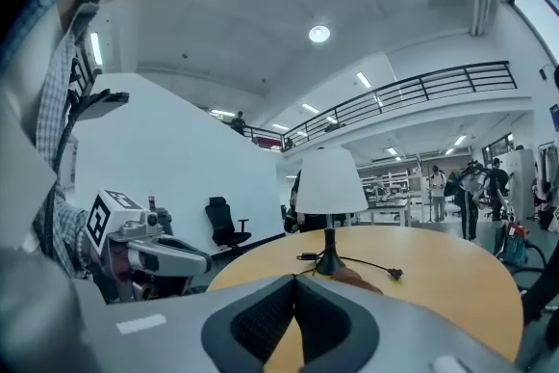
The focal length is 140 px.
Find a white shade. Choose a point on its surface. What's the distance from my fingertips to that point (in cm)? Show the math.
Where the fingertips would meet: at (289, 272), depth ~ 10.7 cm
White shade: at (330, 184), depth ~ 33.9 cm
Forward = object depth - fingertip depth = 33.9 - 10.7 = 23.2 cm
Right of the fingertips ~ 8.4 cm
Down from the fingertips ~ -10.1 cm
Total distance = sqrt(forward**2 + right**2 + down**2) = sqrt(23.2**2 + 8.4**2 + (-10.1)**2) = 26.7 cm
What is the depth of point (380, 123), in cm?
289.0
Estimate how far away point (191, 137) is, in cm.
198.0
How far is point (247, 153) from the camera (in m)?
2.901
